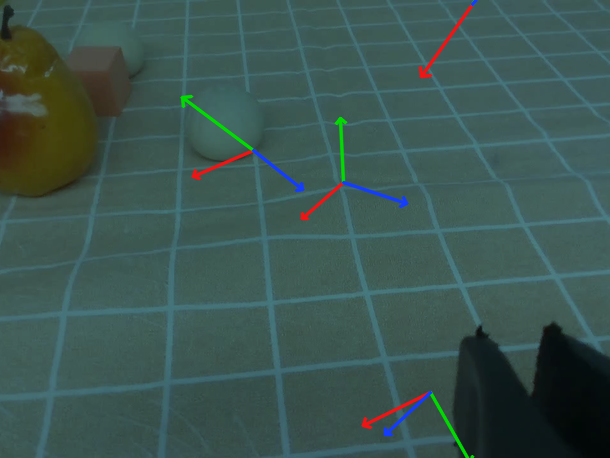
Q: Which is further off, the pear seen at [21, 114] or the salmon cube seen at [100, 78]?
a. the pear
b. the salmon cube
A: b
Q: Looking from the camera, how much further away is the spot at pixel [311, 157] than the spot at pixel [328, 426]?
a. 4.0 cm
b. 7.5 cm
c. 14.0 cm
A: c
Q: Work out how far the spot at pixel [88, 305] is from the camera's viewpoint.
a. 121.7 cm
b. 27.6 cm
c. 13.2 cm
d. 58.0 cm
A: b
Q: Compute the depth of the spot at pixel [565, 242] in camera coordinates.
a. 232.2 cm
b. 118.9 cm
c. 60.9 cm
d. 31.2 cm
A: d
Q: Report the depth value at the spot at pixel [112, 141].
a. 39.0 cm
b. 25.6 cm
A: a
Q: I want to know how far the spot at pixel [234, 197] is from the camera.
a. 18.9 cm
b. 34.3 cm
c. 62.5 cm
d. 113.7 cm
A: b
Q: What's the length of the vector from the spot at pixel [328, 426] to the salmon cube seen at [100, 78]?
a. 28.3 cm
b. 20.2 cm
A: a
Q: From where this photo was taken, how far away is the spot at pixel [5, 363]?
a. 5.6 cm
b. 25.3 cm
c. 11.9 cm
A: b
